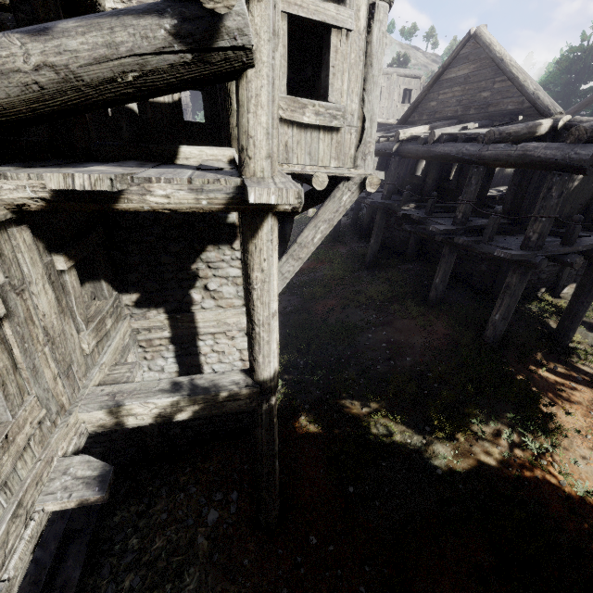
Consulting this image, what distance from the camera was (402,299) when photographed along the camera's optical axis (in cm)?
1091

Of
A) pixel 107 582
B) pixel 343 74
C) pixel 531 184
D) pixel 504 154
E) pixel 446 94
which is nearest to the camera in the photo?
pixel 343 74

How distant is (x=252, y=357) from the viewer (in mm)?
4074

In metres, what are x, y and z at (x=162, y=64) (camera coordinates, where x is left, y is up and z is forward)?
(1.08, 1.87, 2.39)

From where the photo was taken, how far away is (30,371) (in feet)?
9.57

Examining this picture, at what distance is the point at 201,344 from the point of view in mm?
6246

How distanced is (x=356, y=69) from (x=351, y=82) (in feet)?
0.61

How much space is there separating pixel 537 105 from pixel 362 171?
7937 mm

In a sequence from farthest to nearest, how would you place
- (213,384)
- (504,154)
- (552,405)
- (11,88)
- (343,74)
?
(504,154)
(552,405)
(343,74)
(213,384)
(11,88)

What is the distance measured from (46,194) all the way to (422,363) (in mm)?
8288

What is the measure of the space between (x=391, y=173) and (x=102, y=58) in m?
11.9

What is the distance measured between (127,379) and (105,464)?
1.35m

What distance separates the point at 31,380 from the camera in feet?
9.61

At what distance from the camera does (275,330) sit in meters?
3.99

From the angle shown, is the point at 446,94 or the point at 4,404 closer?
the point at 4,404

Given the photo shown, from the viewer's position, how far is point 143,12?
7.48 feet

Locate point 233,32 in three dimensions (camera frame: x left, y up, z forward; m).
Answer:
(0.50, 2.13, 2.39)

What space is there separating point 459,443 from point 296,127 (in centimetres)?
709

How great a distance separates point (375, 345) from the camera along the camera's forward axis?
9.07 m

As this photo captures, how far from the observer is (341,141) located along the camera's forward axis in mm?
5297

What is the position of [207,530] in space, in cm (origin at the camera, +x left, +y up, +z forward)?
(177, -463, 586)

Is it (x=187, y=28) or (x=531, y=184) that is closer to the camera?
(x=187, y=28)

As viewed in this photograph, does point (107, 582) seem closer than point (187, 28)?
No
